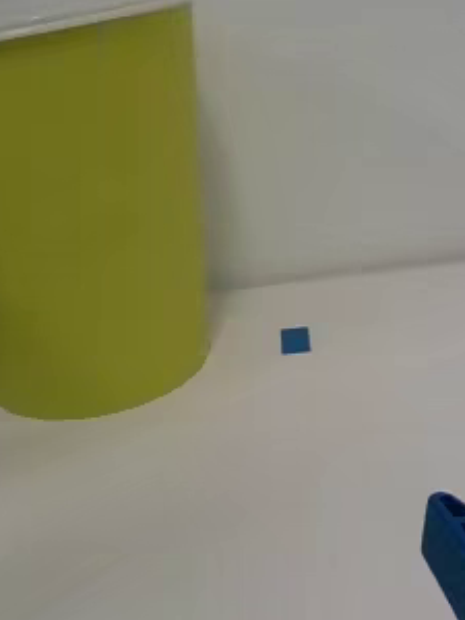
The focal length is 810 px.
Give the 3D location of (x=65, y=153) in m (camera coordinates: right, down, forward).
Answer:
(-0.087, -0.082, 0.415)

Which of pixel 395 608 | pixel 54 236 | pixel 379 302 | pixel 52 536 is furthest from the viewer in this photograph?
pixel 379 302

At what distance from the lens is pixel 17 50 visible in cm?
38.5

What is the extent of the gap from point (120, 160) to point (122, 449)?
161mm

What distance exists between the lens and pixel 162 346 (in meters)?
0.496

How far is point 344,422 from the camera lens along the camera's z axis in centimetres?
46.0

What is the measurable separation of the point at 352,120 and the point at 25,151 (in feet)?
0.931

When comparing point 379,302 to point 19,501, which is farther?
point 379,302

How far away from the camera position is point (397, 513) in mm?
384

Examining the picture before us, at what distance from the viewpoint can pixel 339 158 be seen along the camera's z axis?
0.621 metres

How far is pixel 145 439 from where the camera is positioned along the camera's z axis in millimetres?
466

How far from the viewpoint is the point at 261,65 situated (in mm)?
589

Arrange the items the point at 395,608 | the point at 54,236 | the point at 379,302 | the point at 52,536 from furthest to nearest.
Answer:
the point at 379,302 → the point at 54,236 → the point at 52,536 → the point at 395,608

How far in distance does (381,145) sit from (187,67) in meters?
0.209

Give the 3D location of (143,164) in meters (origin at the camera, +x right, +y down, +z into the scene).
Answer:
(-0.049, -0.080, 0.442)

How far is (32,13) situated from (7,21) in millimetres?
20

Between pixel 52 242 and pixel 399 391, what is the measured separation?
0.215 m

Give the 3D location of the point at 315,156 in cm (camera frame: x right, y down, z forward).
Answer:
(6.1, -11.6, 62.0)

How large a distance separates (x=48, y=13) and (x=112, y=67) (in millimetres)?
196

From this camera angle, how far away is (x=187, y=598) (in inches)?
13.63

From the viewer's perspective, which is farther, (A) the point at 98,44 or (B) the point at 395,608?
(A) the point at 98,44

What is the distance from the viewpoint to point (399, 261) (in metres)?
0.659

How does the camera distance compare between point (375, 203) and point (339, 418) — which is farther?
point (375, 203)
